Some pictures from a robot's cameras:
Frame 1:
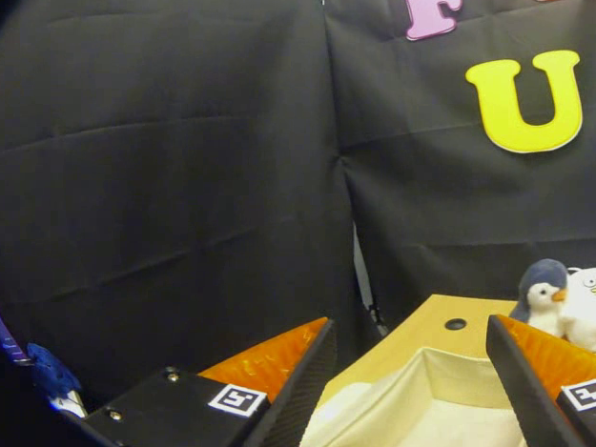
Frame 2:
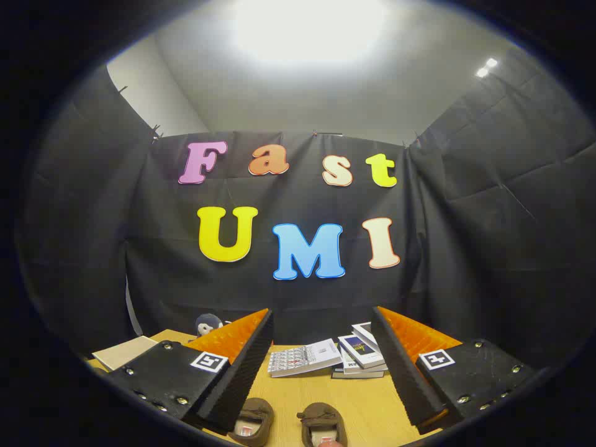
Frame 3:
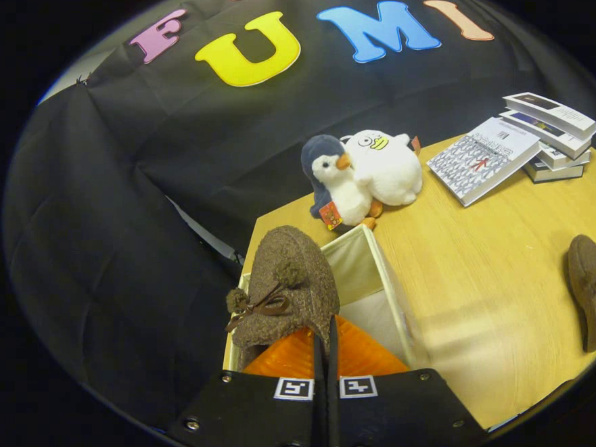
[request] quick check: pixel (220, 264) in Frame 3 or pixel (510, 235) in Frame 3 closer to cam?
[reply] Pixel (510, 235) in Frame 3.
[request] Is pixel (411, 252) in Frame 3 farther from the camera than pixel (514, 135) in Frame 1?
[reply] No.
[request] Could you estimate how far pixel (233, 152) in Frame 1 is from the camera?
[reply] 34 inches.
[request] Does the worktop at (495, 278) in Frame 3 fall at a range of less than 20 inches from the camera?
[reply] Yes.
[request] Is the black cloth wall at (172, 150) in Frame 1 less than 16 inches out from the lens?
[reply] No.
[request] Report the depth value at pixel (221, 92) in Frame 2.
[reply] 73 inches.
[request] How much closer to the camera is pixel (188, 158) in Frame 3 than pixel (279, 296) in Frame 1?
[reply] 8 inches.
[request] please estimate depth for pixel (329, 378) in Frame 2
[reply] 17 inches.
